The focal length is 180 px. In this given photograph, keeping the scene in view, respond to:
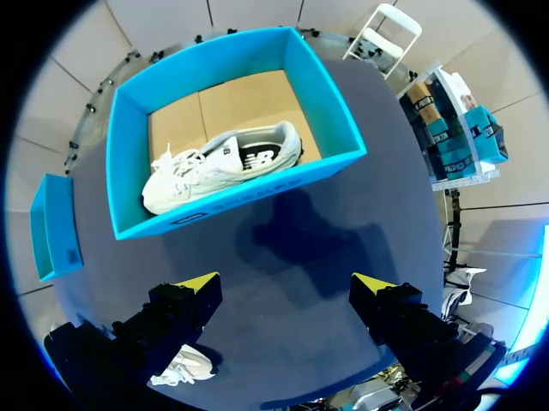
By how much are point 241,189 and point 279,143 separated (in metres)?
0.129

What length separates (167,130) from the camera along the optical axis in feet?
1.014

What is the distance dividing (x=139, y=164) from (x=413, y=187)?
0.634 meters

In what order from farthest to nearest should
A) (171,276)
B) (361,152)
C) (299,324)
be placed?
(299,324) > (171,276) > (361,152)

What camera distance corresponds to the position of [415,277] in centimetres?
37.7

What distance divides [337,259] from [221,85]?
0.468m

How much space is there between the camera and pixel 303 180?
276 millimetres

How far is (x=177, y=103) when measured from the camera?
31.1cm

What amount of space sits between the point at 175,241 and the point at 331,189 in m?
0.333

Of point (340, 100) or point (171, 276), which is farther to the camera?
point (171, 276)

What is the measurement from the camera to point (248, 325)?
1.056ft

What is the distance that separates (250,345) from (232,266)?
0.199 metres

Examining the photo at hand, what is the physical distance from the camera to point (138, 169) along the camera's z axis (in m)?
0.257

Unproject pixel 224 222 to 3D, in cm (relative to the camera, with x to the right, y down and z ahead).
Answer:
(-11.6, 2.1, 32.4)

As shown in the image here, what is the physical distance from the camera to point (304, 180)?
28.2 centimetres

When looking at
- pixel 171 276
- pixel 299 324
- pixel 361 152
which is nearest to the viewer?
pixel 361 152

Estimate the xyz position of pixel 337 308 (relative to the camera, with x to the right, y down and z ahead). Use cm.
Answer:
(11.3, 21.6, 34.6)

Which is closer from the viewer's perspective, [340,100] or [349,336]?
[340,100]

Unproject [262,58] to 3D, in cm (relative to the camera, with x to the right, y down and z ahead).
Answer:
(-5.3, -33.3, 28.8)

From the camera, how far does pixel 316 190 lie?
0.348 m

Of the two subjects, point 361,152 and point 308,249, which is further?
point 308,249

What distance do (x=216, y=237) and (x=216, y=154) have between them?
162mm

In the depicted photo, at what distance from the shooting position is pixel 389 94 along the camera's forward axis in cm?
38.8
